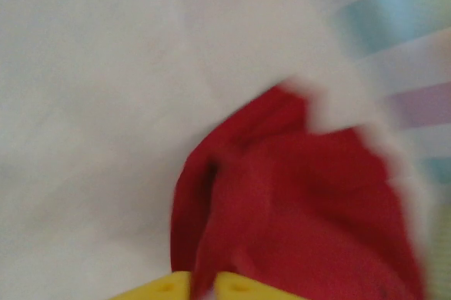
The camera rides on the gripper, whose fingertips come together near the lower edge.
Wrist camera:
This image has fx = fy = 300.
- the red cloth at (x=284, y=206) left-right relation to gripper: right
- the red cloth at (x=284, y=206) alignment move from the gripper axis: right by 0.089 meters, then down by 0.100 meters
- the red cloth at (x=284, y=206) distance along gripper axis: 0.205 meters
